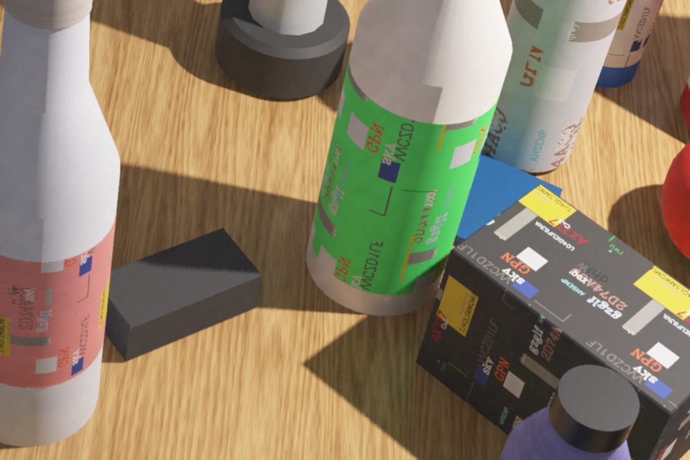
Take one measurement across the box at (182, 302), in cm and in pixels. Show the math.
True span ≈ 4.0 cm
Edges: (161, 251), (195, 332)
Span in the image = √((195 - 161)² + (332 - 251)²) = 88 px
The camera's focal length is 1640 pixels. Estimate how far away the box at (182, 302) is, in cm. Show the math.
Distance from the camera = focal length × true span / span in the image = 1640 × 4.0 / 88 = 74.5 cm
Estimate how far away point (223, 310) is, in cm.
74.9
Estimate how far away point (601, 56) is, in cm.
81.3
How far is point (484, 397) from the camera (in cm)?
73.5
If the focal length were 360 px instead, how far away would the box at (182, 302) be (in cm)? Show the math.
Distance from the camera = focal length × true span / span in the image = 360 × 4.0 / 88 = 16.4 cm
